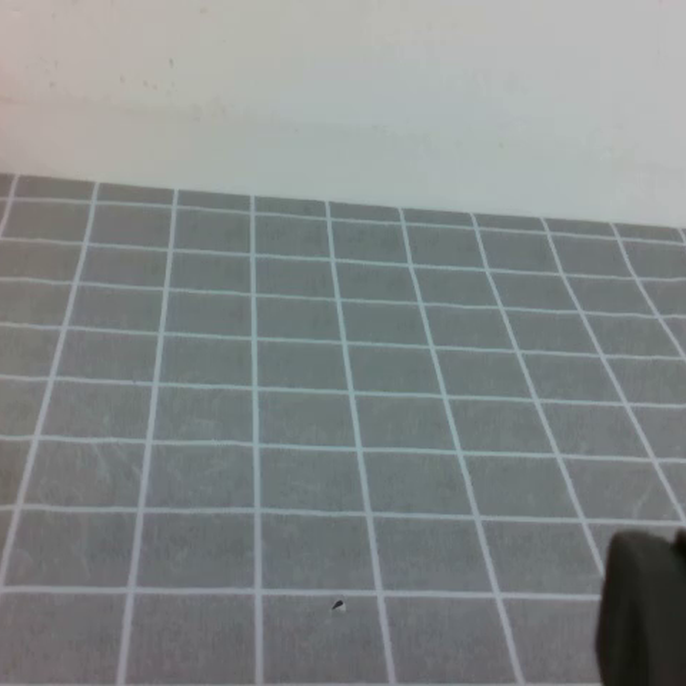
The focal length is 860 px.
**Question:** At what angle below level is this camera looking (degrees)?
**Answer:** 39 deg

